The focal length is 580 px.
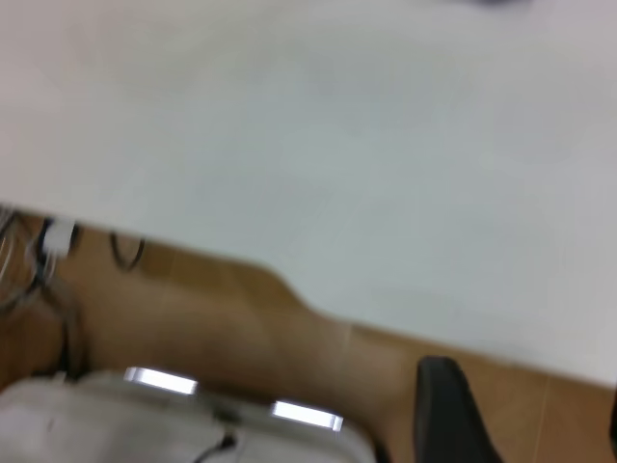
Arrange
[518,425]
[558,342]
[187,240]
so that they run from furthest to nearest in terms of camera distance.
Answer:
1. [518,425]
2. [187,240]
3. [558,342]

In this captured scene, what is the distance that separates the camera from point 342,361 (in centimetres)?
82.4

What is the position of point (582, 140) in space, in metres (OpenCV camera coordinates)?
(0.204, -0.070, 0.432)

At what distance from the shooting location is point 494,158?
0.44 m

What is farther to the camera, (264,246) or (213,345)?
(213,345)

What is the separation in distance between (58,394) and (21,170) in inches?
8.19

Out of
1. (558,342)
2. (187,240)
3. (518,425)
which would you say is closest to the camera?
(558,342)

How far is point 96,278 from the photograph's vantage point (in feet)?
2.95

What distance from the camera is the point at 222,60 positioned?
18.72 inches

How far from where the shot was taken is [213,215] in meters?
0.46

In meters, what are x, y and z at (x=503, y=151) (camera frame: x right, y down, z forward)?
(0.149, -0.063, 0.439)

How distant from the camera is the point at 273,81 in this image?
0.47 meters

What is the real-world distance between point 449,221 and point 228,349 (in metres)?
0.50

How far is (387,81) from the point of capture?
0.46m

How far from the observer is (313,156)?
45.7cm

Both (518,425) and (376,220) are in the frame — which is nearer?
(376,220)

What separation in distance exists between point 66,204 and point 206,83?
151 millimetres

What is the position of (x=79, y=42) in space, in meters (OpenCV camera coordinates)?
(-0.187, -0.162, 0.494)

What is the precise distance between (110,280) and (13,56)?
1.485ft

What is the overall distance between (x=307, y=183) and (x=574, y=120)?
20.2cm

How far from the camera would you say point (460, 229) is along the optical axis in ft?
1.43

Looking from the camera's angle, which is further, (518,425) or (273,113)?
(518,425)

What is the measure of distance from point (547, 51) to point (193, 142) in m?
0.28
